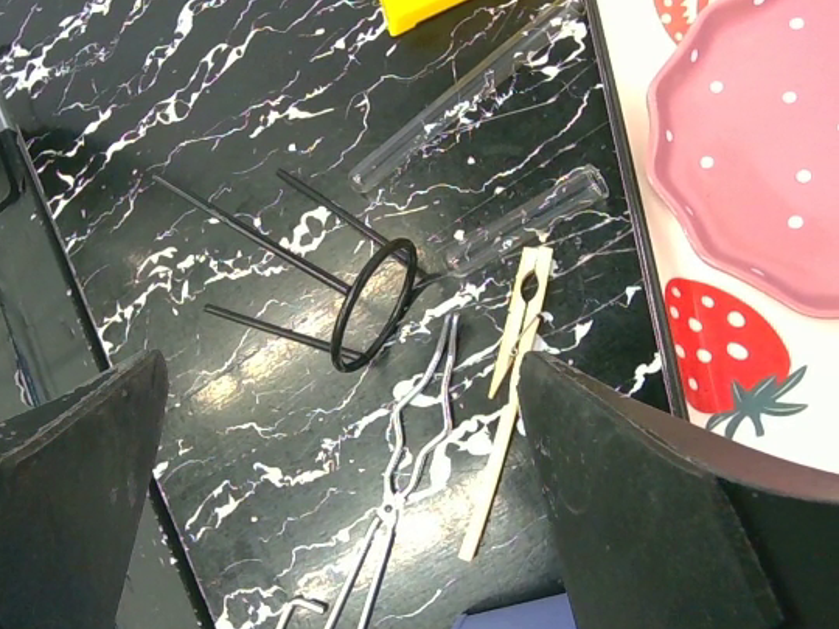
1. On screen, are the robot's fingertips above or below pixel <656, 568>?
above
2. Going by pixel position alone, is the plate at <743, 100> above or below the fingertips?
above
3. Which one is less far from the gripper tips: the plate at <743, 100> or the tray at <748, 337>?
tray
